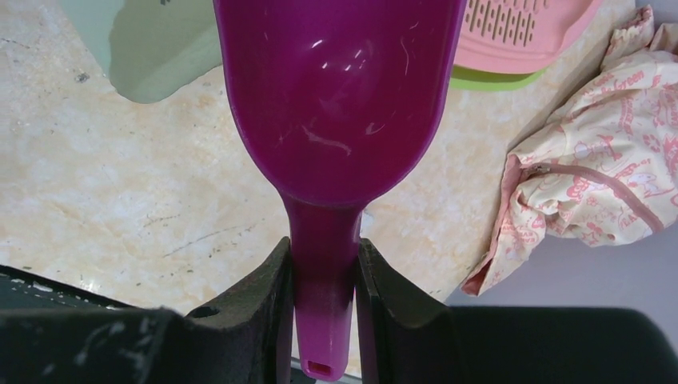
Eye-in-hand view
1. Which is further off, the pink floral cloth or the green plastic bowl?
The pink floral cloth.
